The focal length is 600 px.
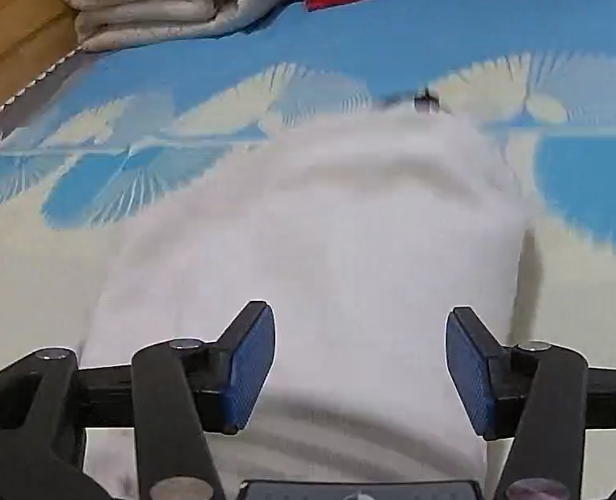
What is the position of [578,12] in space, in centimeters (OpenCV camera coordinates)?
(34.5, -29.9, 66.7)

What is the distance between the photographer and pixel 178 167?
2.349 ft

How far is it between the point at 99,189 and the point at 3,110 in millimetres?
632

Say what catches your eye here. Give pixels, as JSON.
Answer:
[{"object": "white cloth", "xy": [319, 250]}]

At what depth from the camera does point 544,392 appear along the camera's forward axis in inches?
3.17

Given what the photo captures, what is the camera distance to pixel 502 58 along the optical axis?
64.3cm

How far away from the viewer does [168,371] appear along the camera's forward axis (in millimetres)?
92

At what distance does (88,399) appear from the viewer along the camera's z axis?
0.09 m

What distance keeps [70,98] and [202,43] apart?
28.0 cm

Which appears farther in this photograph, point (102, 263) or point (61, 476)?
point (102, 263)

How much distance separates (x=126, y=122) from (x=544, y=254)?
0.69 meters

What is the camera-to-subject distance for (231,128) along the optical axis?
29.23 inches

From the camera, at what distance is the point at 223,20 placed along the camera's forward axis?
1023 mm

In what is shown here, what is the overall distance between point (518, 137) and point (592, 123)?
0.07 meters

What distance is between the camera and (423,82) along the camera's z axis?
660mm

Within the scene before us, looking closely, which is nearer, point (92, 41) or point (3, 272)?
point (3, 272)

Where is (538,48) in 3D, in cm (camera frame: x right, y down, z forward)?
(26.6, -23.0, 62.9)
